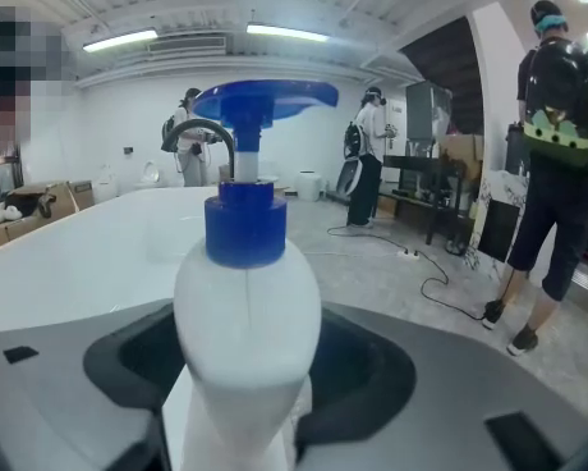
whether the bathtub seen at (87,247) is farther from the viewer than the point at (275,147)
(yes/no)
no
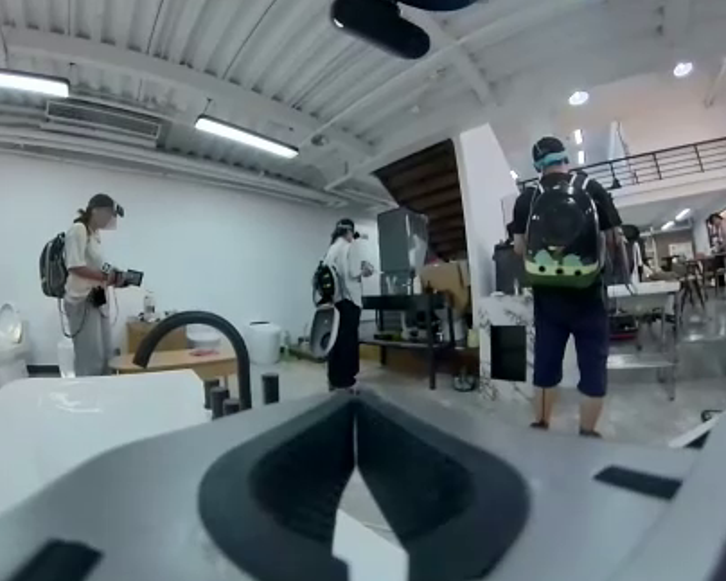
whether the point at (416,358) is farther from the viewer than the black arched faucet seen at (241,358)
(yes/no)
yes
